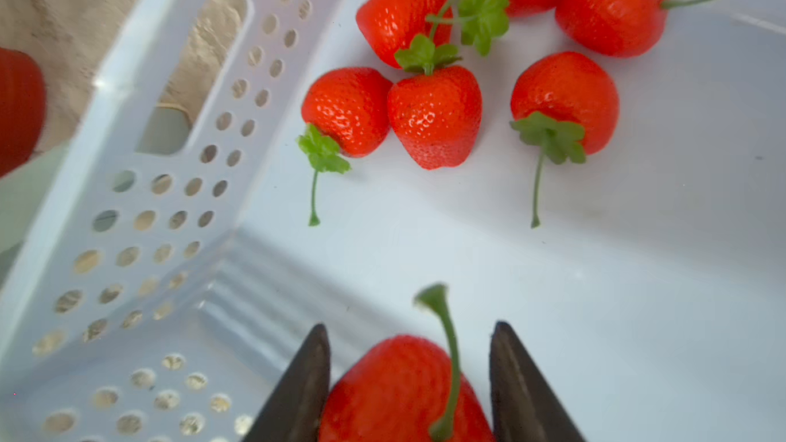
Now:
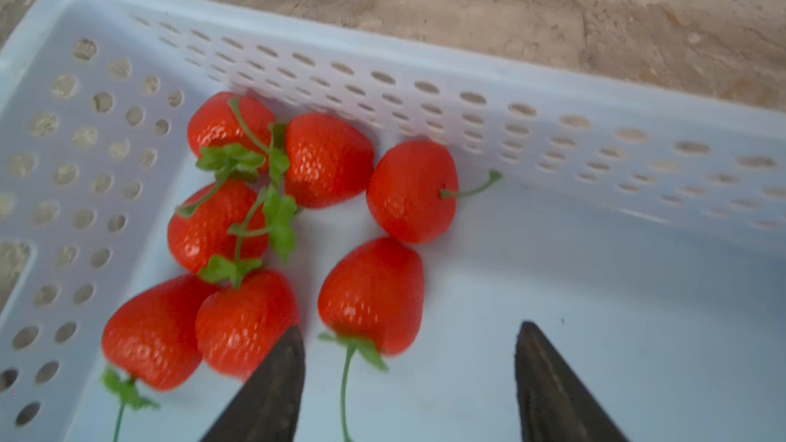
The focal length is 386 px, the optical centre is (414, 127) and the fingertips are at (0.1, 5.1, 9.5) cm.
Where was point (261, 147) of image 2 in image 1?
out of view
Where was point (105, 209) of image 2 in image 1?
out of view
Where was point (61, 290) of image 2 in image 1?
[263, 56]
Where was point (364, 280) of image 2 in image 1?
[573, 74]
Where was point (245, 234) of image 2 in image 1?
[444, 22]
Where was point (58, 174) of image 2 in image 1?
out of view
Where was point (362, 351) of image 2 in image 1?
[560, 142]
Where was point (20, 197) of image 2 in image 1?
out of view
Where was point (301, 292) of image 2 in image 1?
[487, 95]
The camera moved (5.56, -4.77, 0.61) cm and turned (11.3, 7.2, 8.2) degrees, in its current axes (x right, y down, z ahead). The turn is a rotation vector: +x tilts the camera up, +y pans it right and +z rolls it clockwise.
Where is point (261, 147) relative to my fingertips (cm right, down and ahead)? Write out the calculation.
In image 1: out of view, so can't triangulate
Estimated depth ~ 16.5 cm
Right of the camera = (x - centre x) * depth / focal length = (261 - 414) * 16.5 / 386 = -6.5 cm
Down from the camera = (y - centre y) * depth / focal length = (147 - 127) * 16.5 / 386 = 0.9 cm
From the fingertips = (right, down, depth) - fingertips = (-6.5, 0.9, 16.5) - (0.1, 5.1, 9.5) = (-6.6, -4.2, 7.0) cm
Between the fingers? no
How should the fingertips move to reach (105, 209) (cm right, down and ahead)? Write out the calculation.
In image 1: out of view, so can't triangulate
Estimated depth ~ 16.9 cm
Right of the camera ~ -13.5 cm
Down from the camera ~ 3.4 cm
From the fingertips = (right, down, depth) - fingertips = (-13.5, 3.4, 16.9) - (0.1, 5.1, 9.5) = (-13.6, -1.7, 7.4) cm
Between the fingers? no
